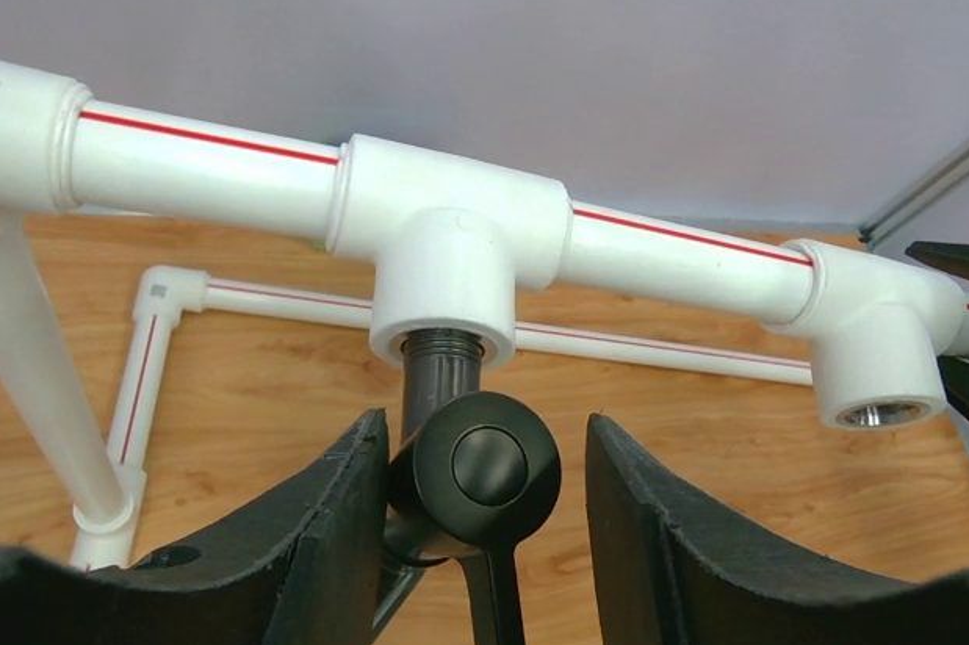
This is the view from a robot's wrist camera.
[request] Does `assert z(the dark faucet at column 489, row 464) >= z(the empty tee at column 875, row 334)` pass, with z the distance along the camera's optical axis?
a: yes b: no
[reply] b
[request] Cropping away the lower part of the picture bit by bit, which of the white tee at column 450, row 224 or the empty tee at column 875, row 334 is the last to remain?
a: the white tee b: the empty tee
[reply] a
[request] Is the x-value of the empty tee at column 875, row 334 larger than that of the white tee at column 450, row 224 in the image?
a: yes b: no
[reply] a
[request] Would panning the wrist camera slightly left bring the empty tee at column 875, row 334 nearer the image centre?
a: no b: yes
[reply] a
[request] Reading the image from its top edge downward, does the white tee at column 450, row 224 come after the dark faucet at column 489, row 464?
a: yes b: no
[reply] b
